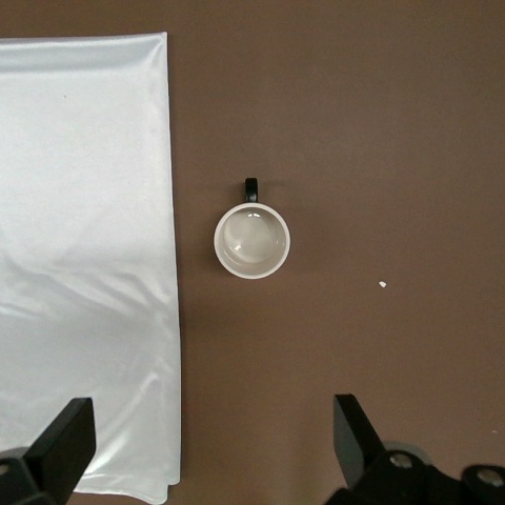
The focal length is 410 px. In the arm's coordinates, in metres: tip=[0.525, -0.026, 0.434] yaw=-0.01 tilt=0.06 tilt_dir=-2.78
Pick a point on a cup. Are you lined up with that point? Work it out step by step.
Cup: pixel (253, 241)
Spot straight below the gripper: (249, 253)
Offset right in the image: about 0.006 m
Offset up in the image: about 0.018 m
Image right, in the arm's axes = (cos(yaw), sin(yaw)) = (cos(-0.01), sin(-0.01)) = (1.000, -0.010)
Image up, in the arm's axes = (-sin(yaw), cos(yaw)) = (0.010, 1.000)
Move = offset right * image right + offset up * image up = 0.006 * (1.000, -0.010) + 0.018 * (0.010, 1.000) = (0.006, 0.018) m
Target = tip + move = (0.525, -0.026) + (0.006, 0.018) = (0.531, -0.008) m
Distance to move = sqrt(0.006^2 + 0.018^2) = 0.019 m
Lined up (within 0.02 m)? 0.019 < 0.02, so yes
